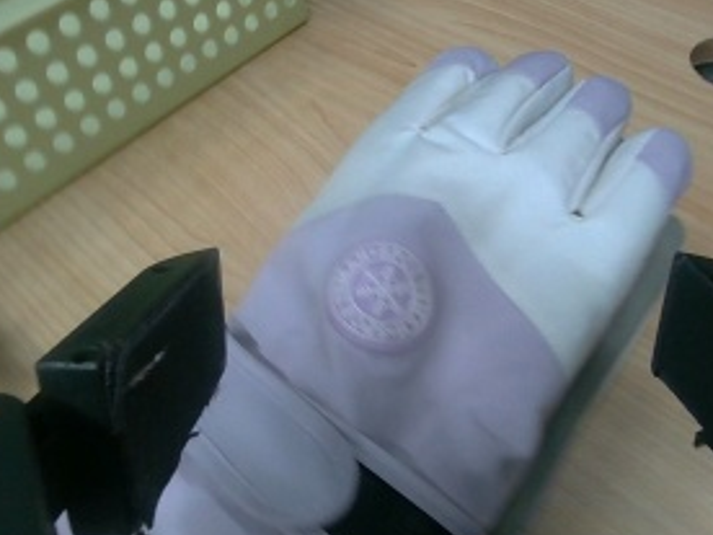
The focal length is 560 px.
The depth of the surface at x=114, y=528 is 0.072 m.
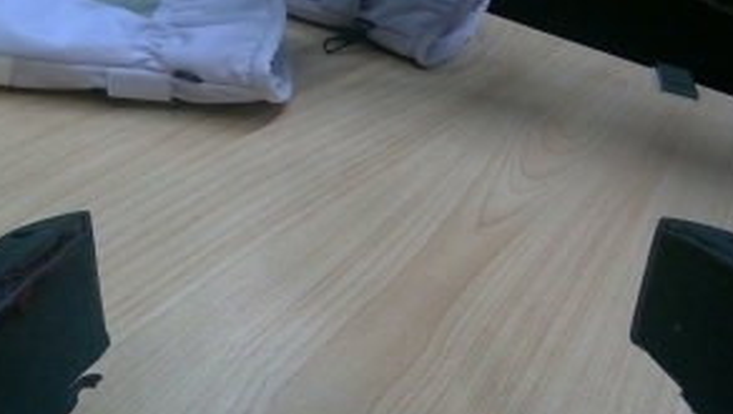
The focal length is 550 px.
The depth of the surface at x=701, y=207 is 0.252 m.
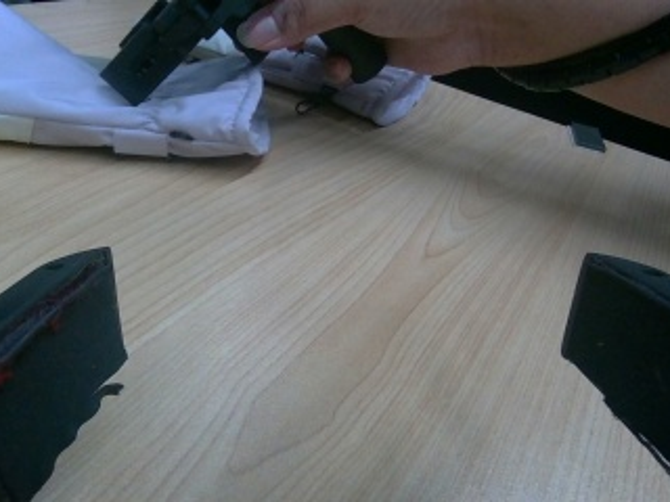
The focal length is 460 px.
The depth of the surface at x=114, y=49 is 0.365 m.
